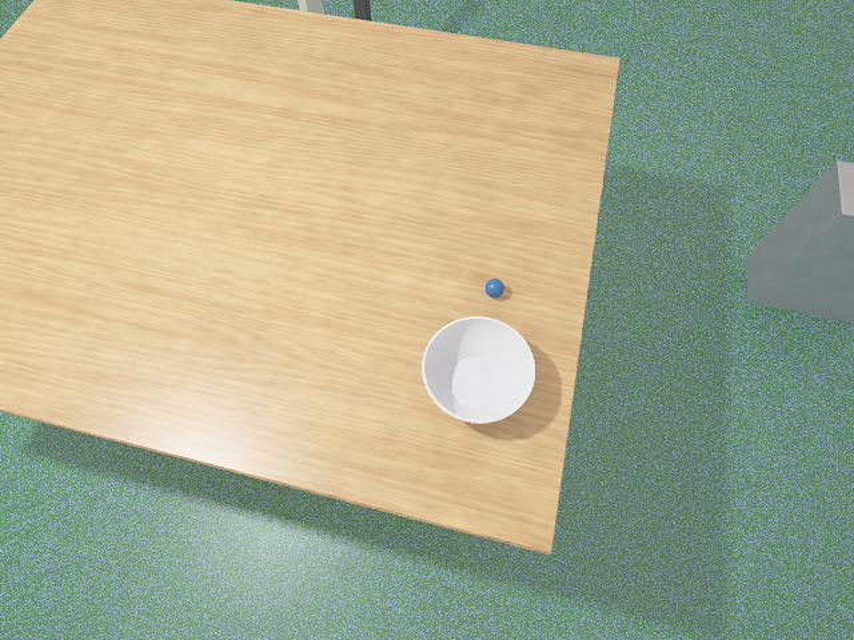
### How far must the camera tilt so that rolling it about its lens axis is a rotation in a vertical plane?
64 deg

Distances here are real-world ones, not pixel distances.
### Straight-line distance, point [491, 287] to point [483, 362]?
145 mm

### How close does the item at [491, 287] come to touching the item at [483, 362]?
88 mm

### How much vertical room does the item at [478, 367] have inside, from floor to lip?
75 mm

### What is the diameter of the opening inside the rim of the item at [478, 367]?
183 mm

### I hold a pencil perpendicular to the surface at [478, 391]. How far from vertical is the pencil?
0 deg

